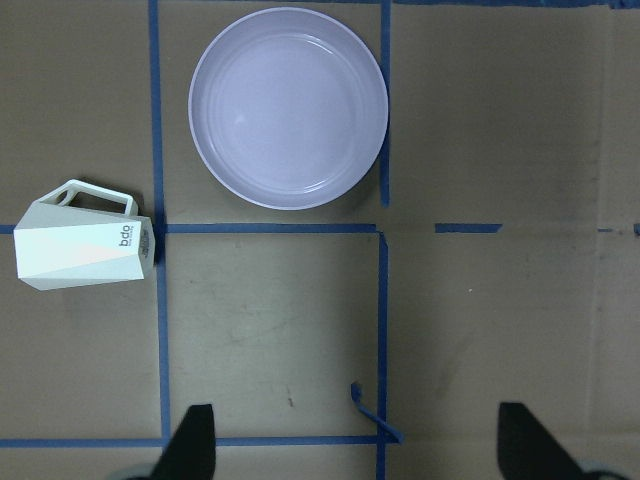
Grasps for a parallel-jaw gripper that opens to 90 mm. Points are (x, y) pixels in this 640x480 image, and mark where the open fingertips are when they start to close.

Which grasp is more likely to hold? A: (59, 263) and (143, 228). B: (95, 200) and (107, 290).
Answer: B

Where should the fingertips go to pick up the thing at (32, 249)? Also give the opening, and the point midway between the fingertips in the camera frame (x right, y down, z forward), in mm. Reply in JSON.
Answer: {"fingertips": [[83, 199], [103, 289]], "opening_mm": 90, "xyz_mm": [-226, 5, 452]}

